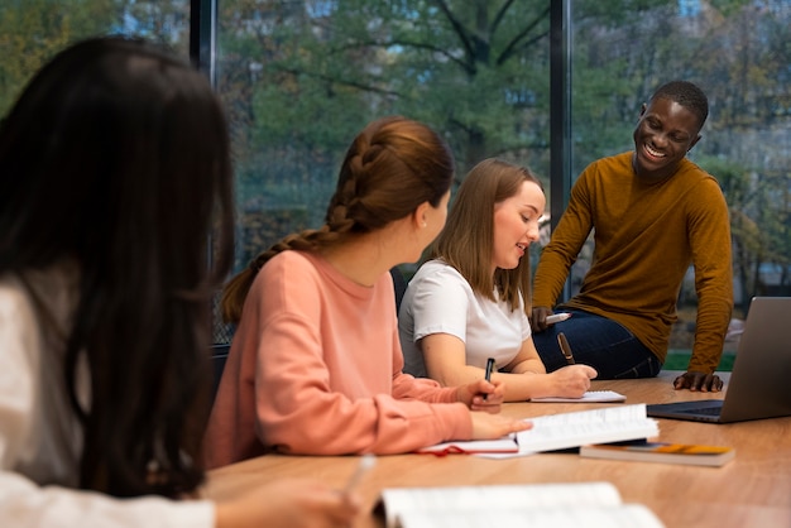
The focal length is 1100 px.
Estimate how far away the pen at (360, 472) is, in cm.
98.5
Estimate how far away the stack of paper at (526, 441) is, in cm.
177.0
